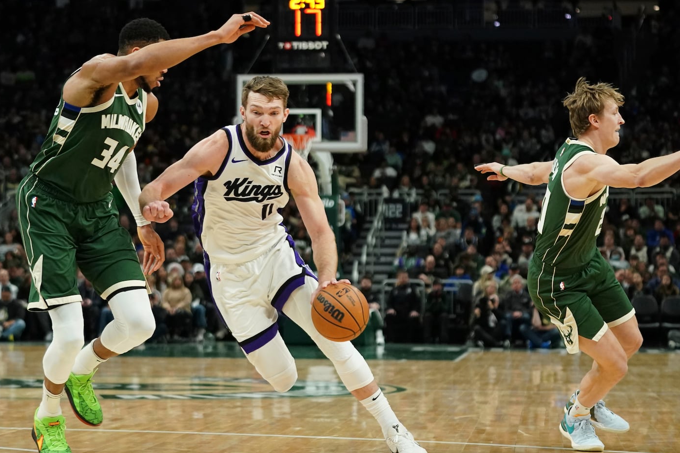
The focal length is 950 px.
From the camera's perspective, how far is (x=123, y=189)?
582 centimetres

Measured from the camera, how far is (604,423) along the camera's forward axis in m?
6.22

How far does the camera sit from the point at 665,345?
14.7 metres

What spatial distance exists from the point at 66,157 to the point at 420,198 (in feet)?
47.6

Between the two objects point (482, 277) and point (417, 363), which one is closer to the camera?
point (417, 363)

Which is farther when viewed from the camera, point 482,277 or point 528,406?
point 482,277

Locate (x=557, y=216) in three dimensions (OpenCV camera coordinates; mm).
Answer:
(1333, -64, 5812)

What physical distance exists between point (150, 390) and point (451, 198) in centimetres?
1091

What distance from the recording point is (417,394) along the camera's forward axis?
8.91 meters

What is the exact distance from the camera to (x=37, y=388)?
917cm

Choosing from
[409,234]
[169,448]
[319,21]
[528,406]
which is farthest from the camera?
[409,234]

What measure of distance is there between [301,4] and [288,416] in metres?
8.37

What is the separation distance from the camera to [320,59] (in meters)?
14.3

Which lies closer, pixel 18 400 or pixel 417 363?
pixel 18 400

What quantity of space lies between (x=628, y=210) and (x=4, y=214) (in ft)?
42.7

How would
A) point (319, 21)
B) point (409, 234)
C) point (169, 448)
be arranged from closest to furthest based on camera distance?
point (169, 448) → point (319, 21) → point (409, 234)

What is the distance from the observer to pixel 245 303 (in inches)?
218

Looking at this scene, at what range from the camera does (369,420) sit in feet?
23.3

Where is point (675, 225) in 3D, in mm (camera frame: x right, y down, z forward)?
(6230, -14, 17577)

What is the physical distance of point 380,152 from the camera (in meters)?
22.3

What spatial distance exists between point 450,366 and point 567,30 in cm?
1691

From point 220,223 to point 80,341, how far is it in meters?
1.03

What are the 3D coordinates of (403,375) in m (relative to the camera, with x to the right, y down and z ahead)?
(0.72, 1.69, 10.70)
